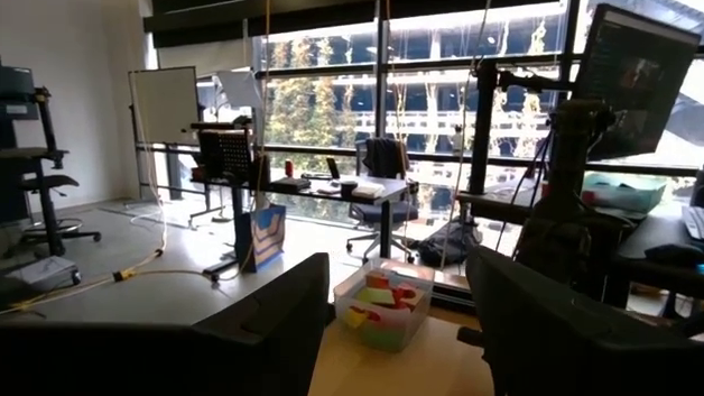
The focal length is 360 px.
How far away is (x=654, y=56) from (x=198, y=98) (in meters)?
3.577

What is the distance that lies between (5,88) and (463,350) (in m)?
2.929

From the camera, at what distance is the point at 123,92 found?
15.539 feet

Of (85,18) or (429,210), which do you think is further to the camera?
(85,18)

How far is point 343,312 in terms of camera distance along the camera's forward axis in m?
0.636

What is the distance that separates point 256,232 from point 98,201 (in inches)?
119.12

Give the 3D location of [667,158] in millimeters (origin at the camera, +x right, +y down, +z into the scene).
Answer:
(2409, -299, 2720)

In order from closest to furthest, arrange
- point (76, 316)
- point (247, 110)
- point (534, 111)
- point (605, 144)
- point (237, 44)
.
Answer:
point (605, 144), point (76, 316), point (534, 111), point (247, 110), point (237, 44)

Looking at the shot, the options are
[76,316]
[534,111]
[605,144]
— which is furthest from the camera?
[534,111]

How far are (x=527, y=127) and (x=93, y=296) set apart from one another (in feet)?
11.718

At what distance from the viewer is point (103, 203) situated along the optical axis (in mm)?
4863

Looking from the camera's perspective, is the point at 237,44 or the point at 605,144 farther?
the point at 237,44

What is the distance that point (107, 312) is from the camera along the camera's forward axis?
2.375 meters

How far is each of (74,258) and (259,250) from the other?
1676mm

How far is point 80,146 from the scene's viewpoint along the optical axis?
4.461 metres

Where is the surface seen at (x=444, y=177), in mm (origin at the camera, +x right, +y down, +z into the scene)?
(851, -184, 3336)

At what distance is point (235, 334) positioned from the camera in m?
0.056

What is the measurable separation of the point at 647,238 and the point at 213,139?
97.53 inches

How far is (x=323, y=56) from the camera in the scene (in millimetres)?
3611

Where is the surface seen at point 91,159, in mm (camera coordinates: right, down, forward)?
(-3309, -482, 4590)

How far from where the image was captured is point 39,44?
156.22 inches

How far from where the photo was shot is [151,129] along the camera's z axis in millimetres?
3788
